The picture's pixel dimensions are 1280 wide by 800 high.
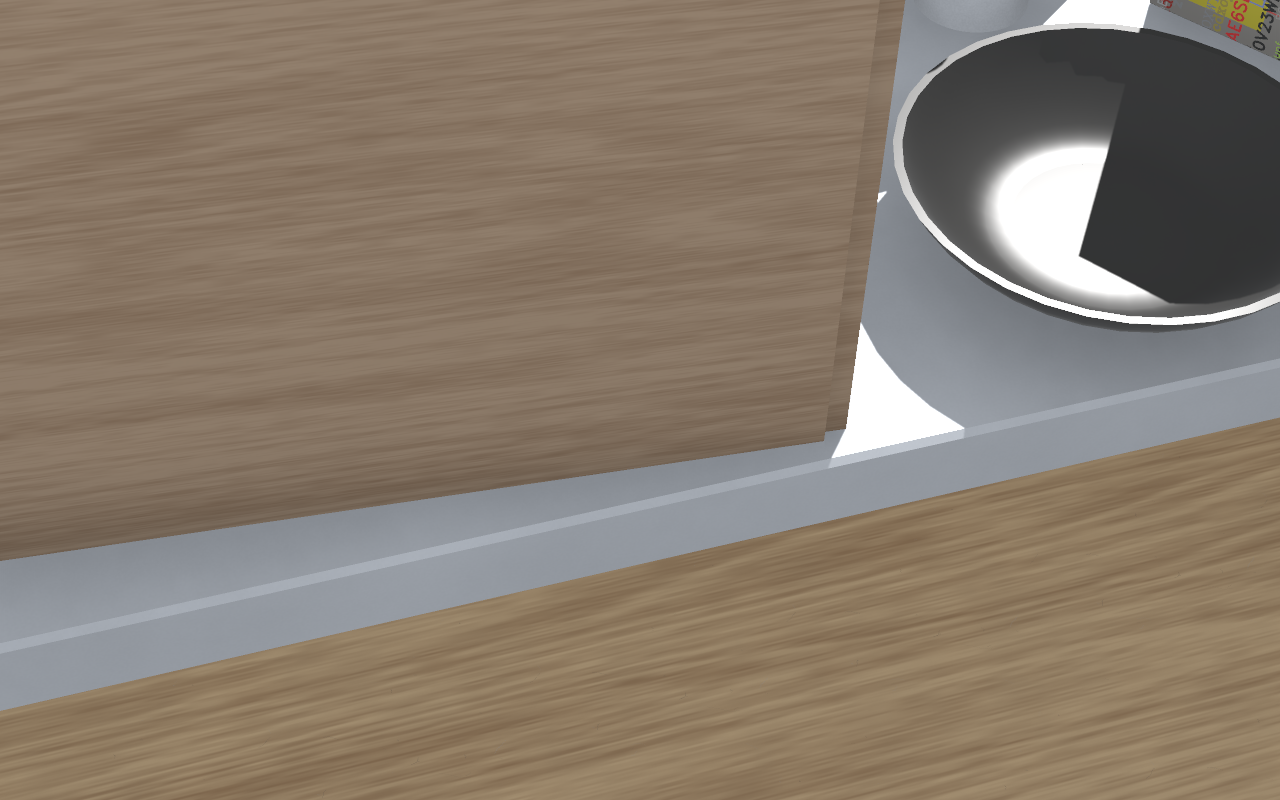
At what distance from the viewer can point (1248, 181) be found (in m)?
0.658

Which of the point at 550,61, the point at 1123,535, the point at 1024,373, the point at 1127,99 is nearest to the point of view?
the point at 550,61

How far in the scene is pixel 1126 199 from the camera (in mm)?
661

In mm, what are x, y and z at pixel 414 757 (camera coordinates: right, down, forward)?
(-154, 243, 1342)

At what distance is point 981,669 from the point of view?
1.397m

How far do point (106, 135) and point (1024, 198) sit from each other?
1.065 ft

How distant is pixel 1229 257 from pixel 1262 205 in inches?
0.94

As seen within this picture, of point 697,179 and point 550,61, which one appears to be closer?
point 550,61

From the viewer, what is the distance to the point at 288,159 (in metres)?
0.472

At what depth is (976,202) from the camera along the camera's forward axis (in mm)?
656

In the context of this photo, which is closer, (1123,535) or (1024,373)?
(1024,373)

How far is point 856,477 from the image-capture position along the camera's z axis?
595mm

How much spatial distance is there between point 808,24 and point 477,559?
188 millimetres

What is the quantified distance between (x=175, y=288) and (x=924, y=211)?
0.787 ft

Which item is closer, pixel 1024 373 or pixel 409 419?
pixel 409 419

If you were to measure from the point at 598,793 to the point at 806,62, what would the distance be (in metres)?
0.914

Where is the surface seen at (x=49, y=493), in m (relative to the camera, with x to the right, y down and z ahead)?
(-0.162, 0.026, 0.541)

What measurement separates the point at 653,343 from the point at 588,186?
0.063 metres

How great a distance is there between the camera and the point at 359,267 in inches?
19.78

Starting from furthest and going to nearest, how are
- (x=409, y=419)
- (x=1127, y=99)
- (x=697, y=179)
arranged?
(x=1127, y=99) > (x=409, y=419) > (x=697, y=179)

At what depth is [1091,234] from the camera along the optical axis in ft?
2.129

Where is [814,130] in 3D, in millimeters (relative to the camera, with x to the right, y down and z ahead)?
(44, -68, 499)

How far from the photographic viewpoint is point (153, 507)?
55.4 centimetres
